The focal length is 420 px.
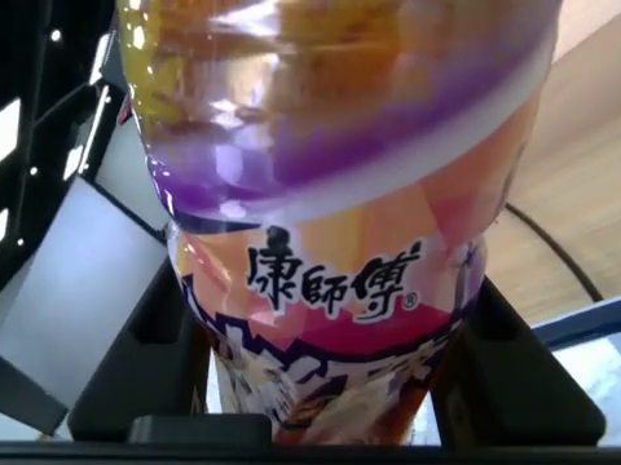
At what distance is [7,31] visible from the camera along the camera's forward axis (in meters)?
3.333

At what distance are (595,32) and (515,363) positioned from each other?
479 mm

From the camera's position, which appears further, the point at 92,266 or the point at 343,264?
the point at 92,266

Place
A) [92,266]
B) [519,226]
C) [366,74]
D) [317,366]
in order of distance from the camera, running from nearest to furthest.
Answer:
1. [366,74]
2. [317,366]
3. [519,226]
4. [92,266]

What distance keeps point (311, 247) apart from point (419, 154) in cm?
2.0

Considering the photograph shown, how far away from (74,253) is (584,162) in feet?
2.481

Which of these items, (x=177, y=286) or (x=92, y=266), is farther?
(x=92, y=266)

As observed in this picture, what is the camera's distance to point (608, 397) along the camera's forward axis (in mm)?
168

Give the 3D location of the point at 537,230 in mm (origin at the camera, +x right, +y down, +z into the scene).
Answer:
(175, -2, 342)

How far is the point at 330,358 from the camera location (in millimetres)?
72

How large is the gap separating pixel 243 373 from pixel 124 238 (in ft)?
2.184

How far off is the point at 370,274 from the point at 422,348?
2.2 centimetres

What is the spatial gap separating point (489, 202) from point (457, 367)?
0.116ft

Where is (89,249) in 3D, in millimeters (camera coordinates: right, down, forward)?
(-389, 31, 717)

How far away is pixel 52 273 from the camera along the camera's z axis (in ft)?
2.577

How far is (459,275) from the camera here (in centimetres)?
7.4

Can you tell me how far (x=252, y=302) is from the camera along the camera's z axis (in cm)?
6.8

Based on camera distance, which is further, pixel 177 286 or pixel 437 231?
pixel 177 286

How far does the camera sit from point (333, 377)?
7.5 cm

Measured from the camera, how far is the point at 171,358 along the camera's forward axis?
75 mm

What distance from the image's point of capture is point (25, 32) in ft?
11.444

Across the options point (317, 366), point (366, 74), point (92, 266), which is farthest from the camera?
point (92, 266)

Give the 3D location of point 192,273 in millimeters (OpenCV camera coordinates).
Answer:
(-21, 7, 73)
